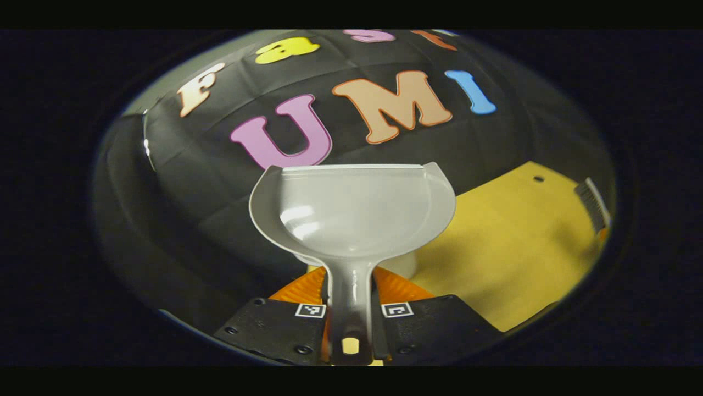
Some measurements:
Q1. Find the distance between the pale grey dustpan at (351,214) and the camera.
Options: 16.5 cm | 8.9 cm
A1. 16.5 cm

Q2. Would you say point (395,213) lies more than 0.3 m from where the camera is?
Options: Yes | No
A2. No

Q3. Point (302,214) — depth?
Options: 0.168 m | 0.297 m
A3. 0.168 m

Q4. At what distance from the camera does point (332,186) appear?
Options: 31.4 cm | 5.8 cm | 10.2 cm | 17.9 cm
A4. 17.9 cm

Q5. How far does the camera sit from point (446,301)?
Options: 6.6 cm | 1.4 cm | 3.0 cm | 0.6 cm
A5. 6.6 cm

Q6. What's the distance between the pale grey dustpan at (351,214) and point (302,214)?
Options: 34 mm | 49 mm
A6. 49 mm

